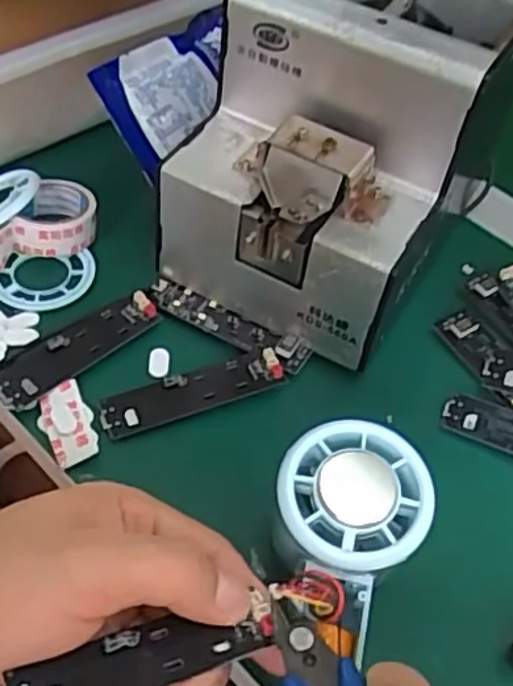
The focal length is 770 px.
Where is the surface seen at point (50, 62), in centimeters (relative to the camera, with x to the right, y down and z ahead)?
(-11.3, -15.3, 42.1)

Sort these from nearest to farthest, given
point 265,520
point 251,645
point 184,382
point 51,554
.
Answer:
point 51,554 → point 251,645 → point 265,520 → point 184,382

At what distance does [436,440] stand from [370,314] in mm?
75

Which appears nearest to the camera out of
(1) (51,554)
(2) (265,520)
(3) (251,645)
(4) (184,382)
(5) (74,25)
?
(1) (51,554)

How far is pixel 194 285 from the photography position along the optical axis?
1.377ft

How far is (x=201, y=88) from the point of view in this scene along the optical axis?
46.8 cm

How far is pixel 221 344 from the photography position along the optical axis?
1.324 feet

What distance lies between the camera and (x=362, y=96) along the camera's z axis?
36.1 centimetres

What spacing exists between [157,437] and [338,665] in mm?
146

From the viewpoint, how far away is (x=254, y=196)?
36.7 centimetres

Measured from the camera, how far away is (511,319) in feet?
1.425

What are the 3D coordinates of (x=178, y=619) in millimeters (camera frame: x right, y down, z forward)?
(-27, 94, 262)

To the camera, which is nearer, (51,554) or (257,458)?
(51,554)

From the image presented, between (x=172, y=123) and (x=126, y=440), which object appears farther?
(x=172, y=123)

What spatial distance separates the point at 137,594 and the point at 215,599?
0.028m

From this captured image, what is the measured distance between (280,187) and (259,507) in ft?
0.480

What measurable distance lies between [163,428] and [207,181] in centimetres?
12.0

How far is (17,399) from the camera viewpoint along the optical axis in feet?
1.206

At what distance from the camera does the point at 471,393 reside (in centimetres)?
40.1

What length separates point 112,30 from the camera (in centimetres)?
44.1

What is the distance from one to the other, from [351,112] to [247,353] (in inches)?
5.02

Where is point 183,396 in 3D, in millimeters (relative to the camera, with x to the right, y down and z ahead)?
(-36, 27, 381)

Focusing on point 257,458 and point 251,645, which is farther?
point 257,458
